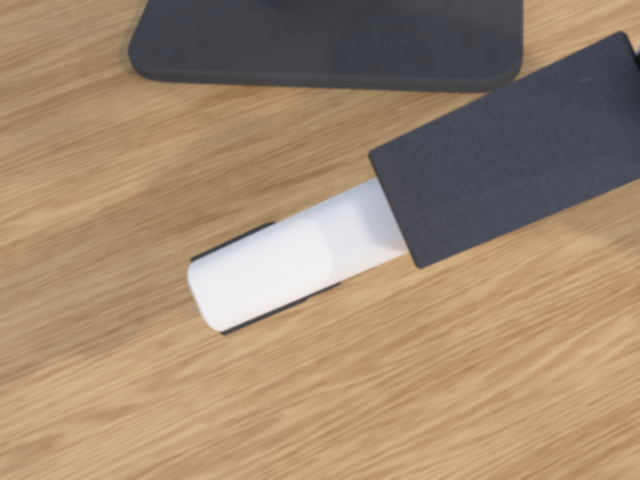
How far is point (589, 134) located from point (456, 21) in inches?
11.41

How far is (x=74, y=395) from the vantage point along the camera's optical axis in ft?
1.073

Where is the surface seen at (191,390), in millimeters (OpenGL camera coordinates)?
(-53, -62, -324)

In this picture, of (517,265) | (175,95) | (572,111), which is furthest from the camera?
(175,95)

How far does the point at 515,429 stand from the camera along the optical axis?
0.991 feet

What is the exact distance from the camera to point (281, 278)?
7.91 inches

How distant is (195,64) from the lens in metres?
0.433

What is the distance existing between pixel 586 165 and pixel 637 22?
0.316 metres

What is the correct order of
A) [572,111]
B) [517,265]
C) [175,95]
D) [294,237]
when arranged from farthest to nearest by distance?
1. [175,95]
2. [517,265]
3. [294,237]
4. [572,111]

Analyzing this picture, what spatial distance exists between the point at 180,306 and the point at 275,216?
0.063m

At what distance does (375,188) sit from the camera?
0.631ft

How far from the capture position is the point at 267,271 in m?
0.202

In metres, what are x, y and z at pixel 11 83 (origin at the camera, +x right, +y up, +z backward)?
(-0.176, 0.089, -0.453)

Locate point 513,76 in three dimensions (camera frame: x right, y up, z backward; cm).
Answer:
(10.1, 8.5, -41.3)

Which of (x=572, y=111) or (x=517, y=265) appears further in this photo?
(x=517, y=265)

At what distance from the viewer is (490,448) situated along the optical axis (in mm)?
298

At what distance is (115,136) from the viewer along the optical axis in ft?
1.374

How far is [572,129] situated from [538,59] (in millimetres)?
279

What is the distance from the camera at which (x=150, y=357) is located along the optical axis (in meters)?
0.335

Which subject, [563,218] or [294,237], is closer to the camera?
[294,237]

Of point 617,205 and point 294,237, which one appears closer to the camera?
point 294,237

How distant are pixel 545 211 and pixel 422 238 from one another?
1.07 inches

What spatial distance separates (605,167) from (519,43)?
0.276m
